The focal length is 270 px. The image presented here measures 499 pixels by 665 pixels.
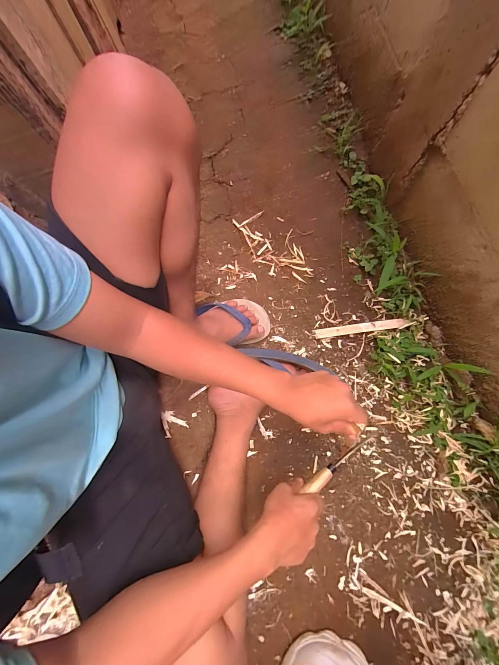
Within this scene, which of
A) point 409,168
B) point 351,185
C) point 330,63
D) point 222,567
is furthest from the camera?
point 330,63

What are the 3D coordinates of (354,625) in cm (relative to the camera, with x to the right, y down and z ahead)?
(18.1, 50.5, 46.3)

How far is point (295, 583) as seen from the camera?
1.520ft

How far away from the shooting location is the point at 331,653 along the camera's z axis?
41.8cm

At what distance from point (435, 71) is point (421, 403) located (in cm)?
63.7

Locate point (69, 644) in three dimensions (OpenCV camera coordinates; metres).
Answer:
(-0.176, 0.306, 0.271)

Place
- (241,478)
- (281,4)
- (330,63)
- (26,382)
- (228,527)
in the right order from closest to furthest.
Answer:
(26,382) → (228,527) → (241,478) → (330,63) → (281,4)

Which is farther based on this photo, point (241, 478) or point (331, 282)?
point (331, 282)

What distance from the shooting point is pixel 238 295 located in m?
0.639

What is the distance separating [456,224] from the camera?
1.675 feet

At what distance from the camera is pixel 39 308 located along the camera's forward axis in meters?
0.237

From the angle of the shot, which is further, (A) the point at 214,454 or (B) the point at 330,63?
(B) the point at 330,63

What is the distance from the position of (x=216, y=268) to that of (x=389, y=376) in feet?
1.569

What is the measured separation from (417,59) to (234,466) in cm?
85.8

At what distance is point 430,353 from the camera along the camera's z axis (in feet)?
1.976

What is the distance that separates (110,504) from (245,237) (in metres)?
0.593

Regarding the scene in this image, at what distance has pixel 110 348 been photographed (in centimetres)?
32.8

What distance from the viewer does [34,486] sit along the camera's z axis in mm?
278

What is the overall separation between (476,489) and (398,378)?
0.241 m

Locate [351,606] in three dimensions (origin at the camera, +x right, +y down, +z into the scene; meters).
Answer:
(0.179, 0.478, 0.469)

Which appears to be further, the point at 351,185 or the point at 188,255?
the point at 351,185

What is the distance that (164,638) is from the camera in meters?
0.279

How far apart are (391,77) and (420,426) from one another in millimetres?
787
